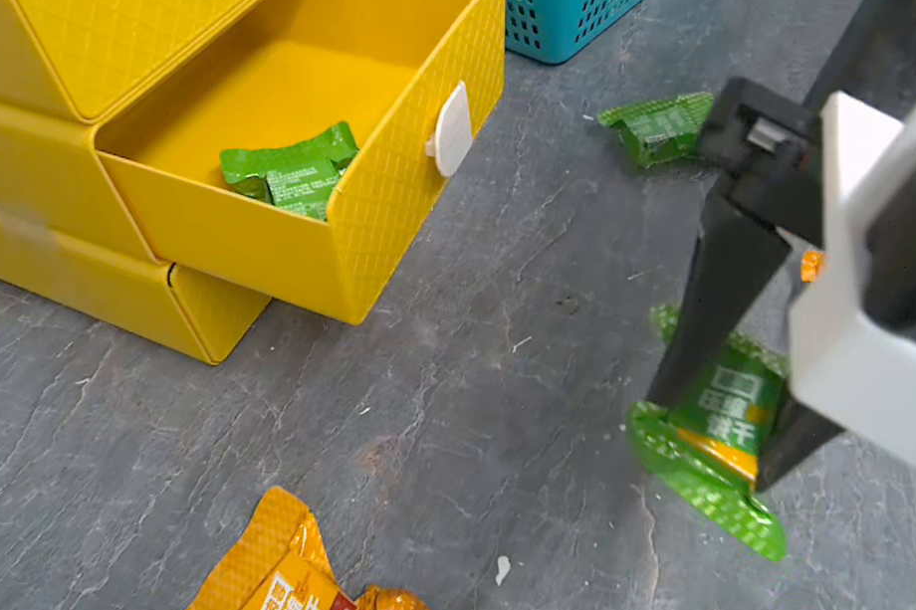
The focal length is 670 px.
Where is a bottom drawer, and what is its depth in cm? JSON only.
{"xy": [177, 305], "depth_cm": 33.3}
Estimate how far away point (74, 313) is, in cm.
41.1
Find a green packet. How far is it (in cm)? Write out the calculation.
Pixel: (701, 442)
Endpoints: (633, 447), (762, 447)
Span in pixels = 762 - 633 = 129 px
Real span ~ 4.0 cm
Distance from the camera = focal length * real span / span in pixels = 670 * 4.0 / 129 = 20.8 cm
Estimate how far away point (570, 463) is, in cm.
32.1
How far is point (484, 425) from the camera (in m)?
0.339
